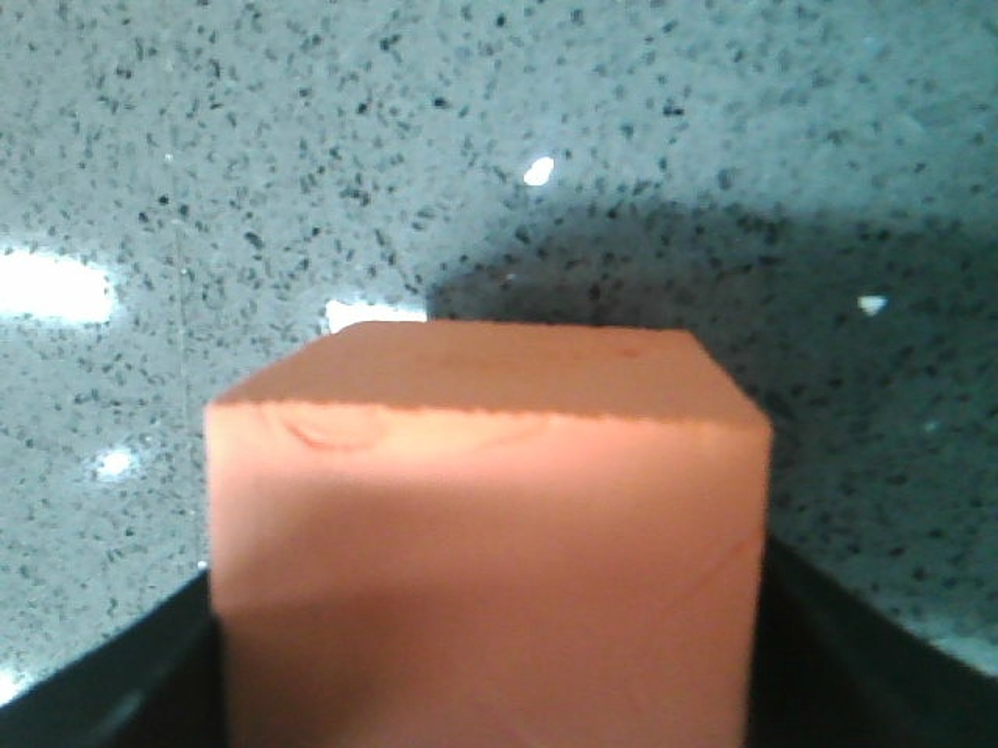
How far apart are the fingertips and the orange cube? Around 4.4 centimetres to the orange cube.
